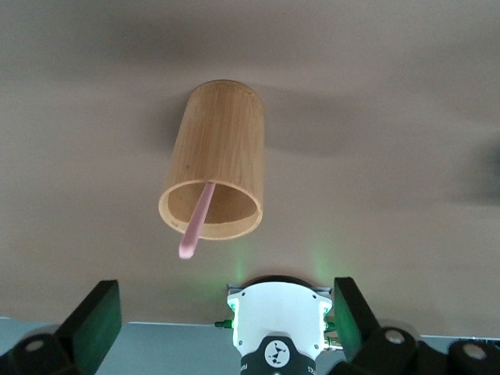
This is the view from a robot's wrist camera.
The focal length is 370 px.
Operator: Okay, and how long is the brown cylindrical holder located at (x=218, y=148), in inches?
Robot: 5.8
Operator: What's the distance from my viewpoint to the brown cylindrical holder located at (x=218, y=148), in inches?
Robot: 11.4
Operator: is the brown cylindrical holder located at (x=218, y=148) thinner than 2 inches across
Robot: no
